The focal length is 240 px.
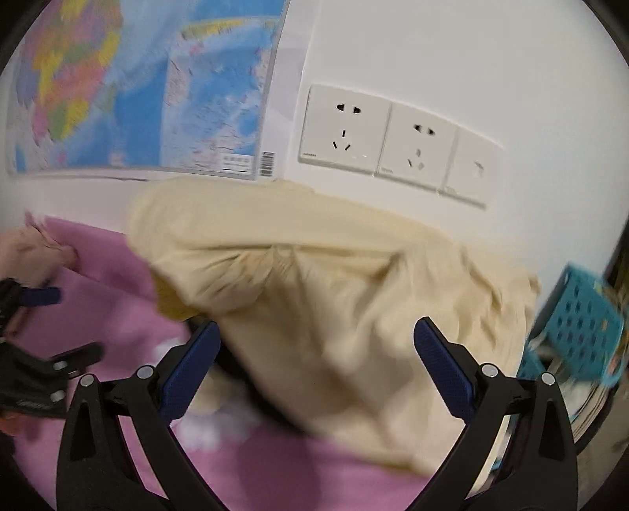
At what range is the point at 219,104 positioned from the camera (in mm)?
221

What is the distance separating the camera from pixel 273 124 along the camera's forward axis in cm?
23.0

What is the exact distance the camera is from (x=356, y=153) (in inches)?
8.72

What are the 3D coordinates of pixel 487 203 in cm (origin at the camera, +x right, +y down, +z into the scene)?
(20.5, -6.4, 22.4)

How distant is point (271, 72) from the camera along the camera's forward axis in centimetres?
20.7

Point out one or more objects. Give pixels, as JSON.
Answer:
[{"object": "blue perforated basket", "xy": [582, 326]}]

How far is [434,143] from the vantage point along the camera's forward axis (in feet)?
0.67

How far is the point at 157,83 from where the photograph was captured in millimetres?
202

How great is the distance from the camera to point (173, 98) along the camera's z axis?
21.4 centimetres

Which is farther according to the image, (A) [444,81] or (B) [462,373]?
(A) [444,81]

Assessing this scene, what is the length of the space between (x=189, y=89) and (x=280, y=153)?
0.15 metres

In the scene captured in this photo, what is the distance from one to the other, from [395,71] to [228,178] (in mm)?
214

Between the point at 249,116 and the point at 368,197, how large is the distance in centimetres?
15.8

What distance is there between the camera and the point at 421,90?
0.606 feet

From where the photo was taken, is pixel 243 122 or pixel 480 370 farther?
pixel 243 122

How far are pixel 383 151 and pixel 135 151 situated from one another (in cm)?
30.8

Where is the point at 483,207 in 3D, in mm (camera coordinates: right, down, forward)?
(199, -58, 227)

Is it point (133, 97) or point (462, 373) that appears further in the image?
point (133, 97)
